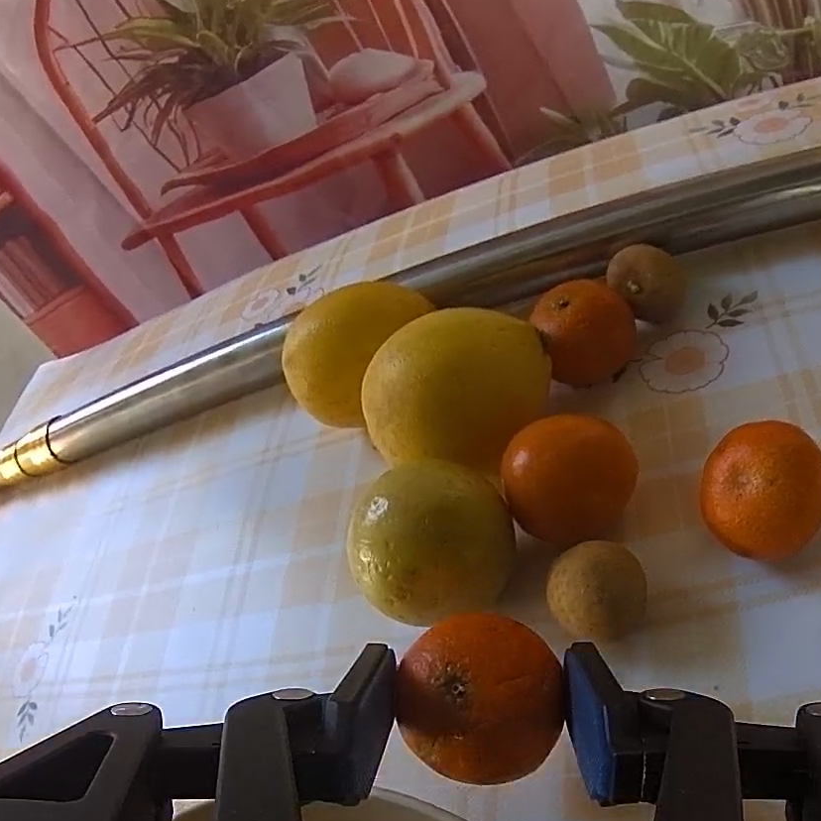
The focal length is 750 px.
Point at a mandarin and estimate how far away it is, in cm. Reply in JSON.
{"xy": [482, 696], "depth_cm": 12.1}
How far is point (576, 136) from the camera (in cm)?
66.1
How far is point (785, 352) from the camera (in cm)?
22.7
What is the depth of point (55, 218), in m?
0.756
